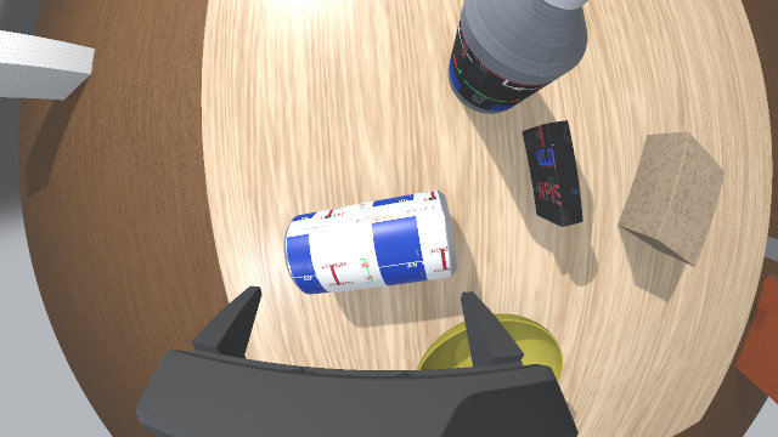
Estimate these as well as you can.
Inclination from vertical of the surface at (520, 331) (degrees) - 51°
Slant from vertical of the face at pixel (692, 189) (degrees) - 90°
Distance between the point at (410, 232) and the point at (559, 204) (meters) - 0.109 m
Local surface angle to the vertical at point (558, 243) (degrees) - 90°
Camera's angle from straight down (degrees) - 12°
